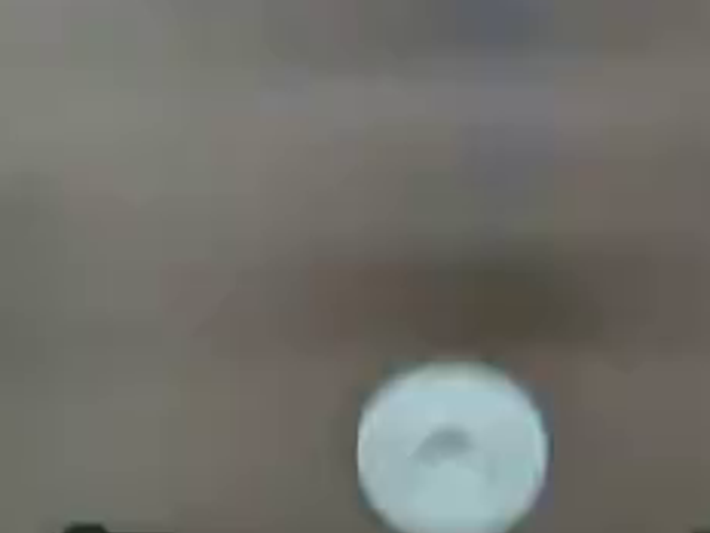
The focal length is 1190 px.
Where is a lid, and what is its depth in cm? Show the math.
Position in the image: (448, 448)
Edge pixels: (356, 454), (549, 454)
Apparent span = 549 − 356 = 193 px
Real span ≈ 6.1 cm
Depth = focal length × real span / apparent span = 1190 × 6.1 / 193 = 37.6 cm
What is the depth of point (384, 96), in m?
0.355
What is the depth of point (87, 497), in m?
0.386
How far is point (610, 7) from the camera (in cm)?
35.0
